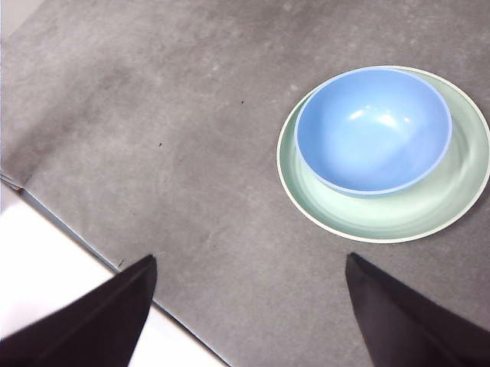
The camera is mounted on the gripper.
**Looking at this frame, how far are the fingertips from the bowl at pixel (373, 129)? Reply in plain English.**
Measured from the fingertips, the bowl at pixel (373, 129) is 29.9 centimeters away.

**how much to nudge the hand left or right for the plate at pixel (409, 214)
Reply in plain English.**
Lining my fingers up with the plate at pixel (409, 214) takes a sideways move of 14.8 centimeters right.

